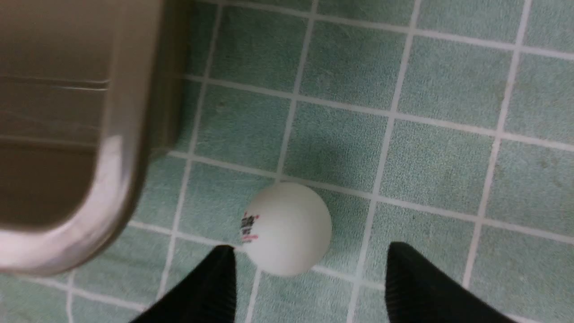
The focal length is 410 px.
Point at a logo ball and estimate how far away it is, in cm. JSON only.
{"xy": [287, 229], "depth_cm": 17.0}
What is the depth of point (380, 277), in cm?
20.0
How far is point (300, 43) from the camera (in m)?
0.209
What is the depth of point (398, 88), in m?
0.201
